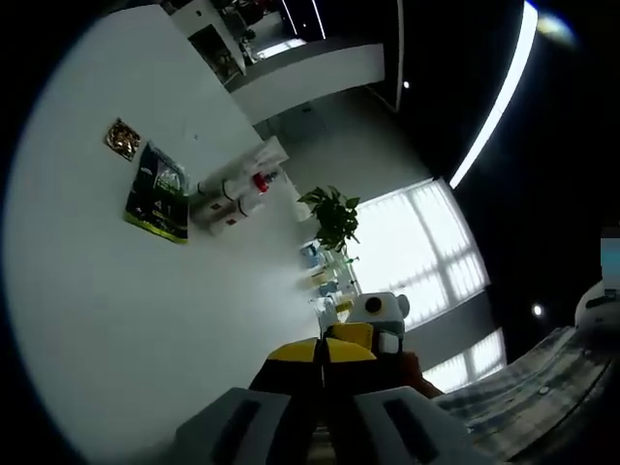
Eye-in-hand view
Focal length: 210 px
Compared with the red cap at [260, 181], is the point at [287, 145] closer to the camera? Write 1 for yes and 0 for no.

0

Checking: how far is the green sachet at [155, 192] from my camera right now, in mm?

Looks like 217 mm.

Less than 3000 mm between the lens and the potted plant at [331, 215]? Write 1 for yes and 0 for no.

1

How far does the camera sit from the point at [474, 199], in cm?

I'd say 220.1 cm.

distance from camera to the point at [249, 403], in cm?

Close to 4.8 cm.

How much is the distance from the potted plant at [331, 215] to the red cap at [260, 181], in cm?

I'd say 78.8 cm.

